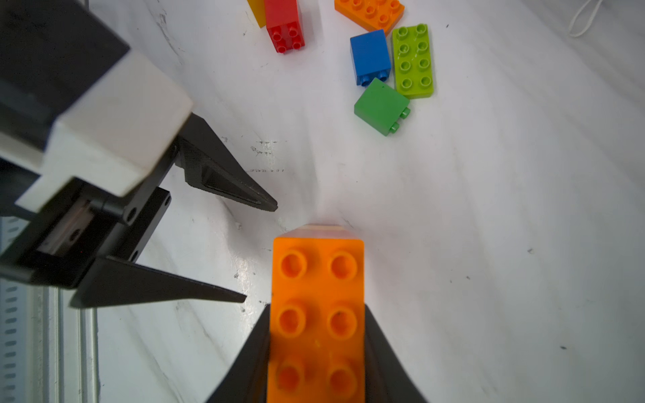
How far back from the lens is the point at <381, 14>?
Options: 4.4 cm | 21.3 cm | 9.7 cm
21.3 cm
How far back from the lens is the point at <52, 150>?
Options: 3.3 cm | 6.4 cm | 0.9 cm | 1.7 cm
6.4 cm
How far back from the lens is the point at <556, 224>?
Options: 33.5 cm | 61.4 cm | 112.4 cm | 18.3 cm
18.3 cm
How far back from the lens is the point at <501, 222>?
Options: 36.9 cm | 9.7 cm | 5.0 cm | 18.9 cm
18.9 cm
